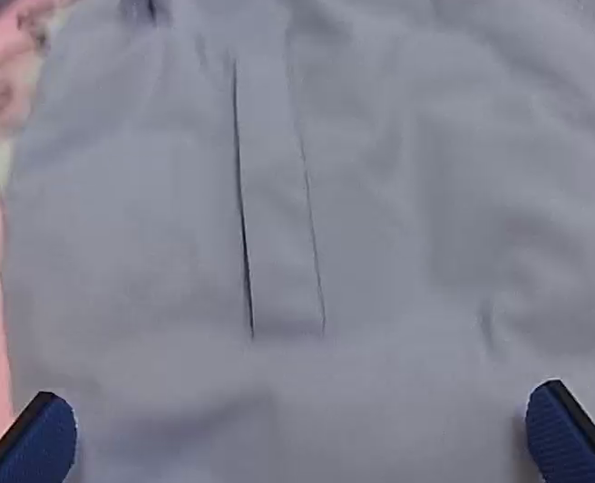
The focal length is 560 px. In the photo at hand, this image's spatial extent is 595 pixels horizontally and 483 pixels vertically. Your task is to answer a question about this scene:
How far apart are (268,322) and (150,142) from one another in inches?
3.61

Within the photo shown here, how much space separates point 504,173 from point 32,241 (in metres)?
0.158

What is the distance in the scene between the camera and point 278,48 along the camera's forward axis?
9.03 inches

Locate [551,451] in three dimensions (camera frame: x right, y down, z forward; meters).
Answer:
(0.050, 0.042, 0.098)

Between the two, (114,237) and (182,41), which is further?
(182,41)

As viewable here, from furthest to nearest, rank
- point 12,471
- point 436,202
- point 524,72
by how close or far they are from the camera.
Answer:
point 524,72 > point 436,202 > point 12,471

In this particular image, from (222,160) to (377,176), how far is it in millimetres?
53

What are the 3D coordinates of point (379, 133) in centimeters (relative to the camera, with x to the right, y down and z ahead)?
(2.8, -3.6, 18.6)

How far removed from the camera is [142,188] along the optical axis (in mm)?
184

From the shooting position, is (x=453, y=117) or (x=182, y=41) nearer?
(x=453, y=117)

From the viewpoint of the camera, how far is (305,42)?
0.738 ft

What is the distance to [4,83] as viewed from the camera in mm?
310

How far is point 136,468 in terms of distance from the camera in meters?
0.121

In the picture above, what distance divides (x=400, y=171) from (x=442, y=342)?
0.199 ft

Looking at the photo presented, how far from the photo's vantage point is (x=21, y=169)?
0.660 feet

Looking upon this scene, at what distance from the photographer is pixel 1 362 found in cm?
18.4

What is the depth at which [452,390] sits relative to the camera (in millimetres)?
128

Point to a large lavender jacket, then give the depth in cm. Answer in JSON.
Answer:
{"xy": [448, 141], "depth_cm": 18.1}
